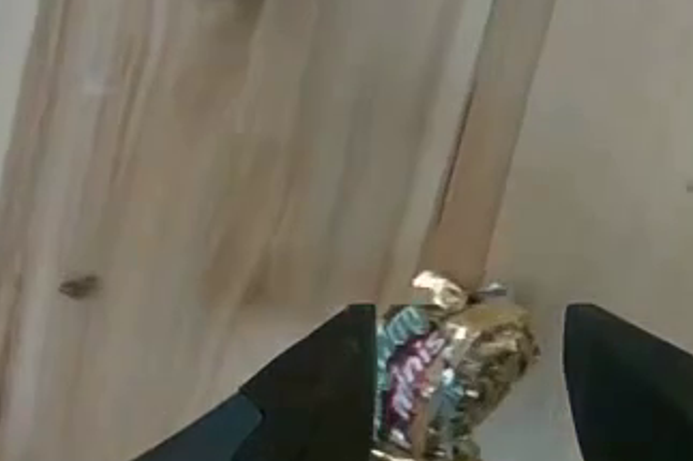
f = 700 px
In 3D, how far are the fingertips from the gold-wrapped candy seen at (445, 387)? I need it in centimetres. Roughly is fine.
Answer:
2 centimetres
